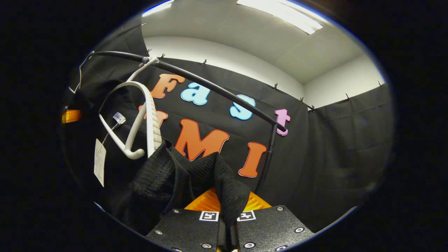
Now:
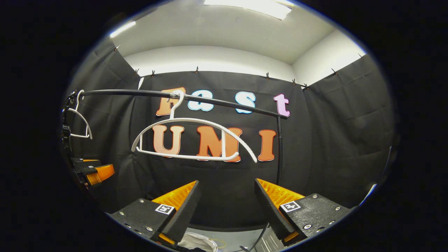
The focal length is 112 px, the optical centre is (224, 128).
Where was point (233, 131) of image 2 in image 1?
[219, 134]
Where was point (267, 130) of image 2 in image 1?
[258, 144]
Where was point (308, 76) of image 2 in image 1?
[317, 99]
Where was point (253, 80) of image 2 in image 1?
[259, 87]
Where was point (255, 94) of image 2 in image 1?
[256, 102]
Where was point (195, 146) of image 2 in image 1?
[173, 139]
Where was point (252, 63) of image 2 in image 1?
[265, 73]
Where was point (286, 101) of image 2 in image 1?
[287, 118]
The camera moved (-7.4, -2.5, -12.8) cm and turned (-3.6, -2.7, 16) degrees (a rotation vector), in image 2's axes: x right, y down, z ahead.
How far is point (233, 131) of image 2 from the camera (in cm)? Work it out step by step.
Match in image 1: (219, 134)
Lens distortion: small
Without the rotation = (219, 134) rotated by (3.6, 2.7, -16) degrees = (225, 127)
Disparity in x = 225 - 233 = -8 px, too small to triangulate
Estimated depth: about 96.8 cm
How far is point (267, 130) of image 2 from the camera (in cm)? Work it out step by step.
Match in image 1: (258, 144)
Lens distortion: small
Without the rotation = (258, 144) rotated by (3.6, 2.7, -16) degrees = (266, 126)
Disparity in y = 126 - 130 = -4 px, too small to triangulate
Estimated depth: about 96.5 cm
